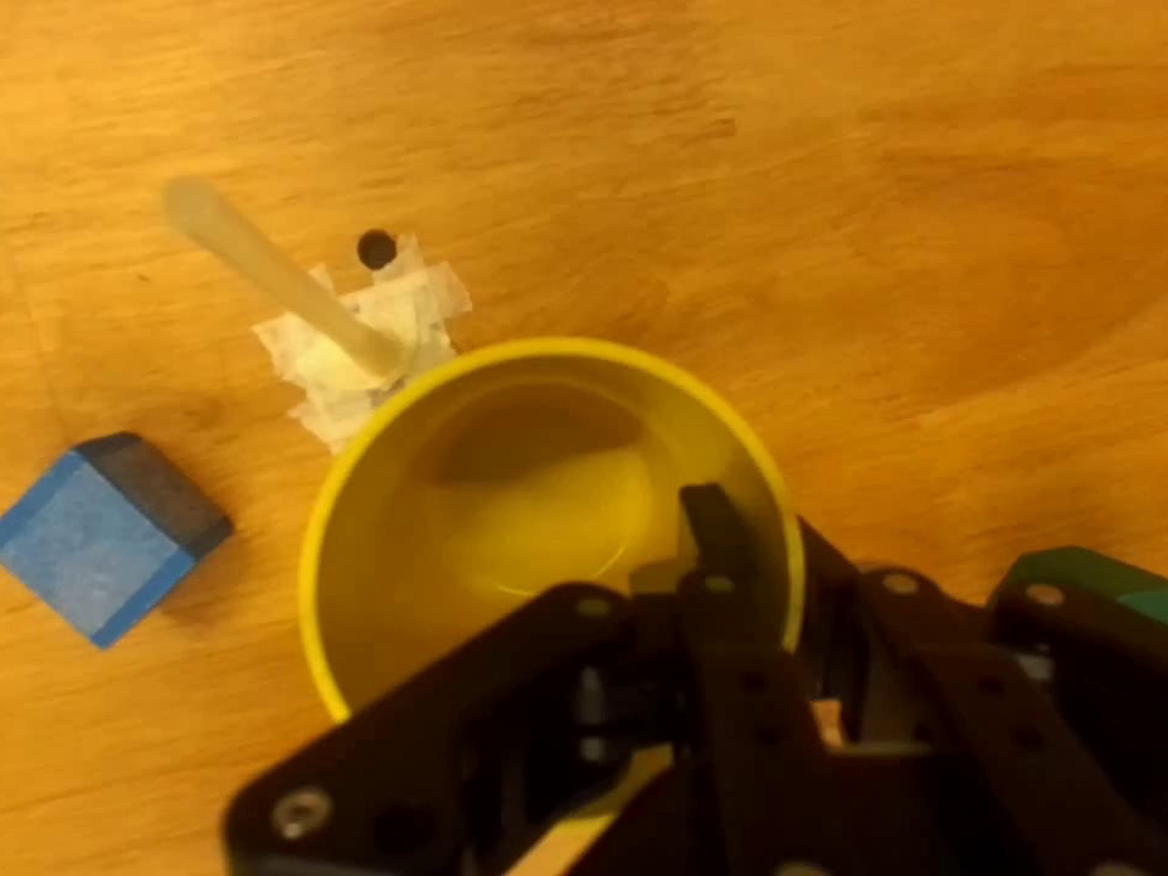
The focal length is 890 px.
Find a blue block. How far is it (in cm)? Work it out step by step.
Location: (112, 527)
Opposite edges: (46, 472), (166, 592)
Span in pixels = sqrt((166 - 46)**2 + (592 - 472)**2) = 170 px
Real span ~ 3.4 cm
Distance from the camera = focal length * real span / span in pixels = 890 * 3.4 / 170 = 17.8 cm
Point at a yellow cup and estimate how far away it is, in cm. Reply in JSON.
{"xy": [506, 478], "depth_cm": 20.0}
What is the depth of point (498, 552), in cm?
20.6
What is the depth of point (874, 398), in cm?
22.4
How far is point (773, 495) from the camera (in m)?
0.145
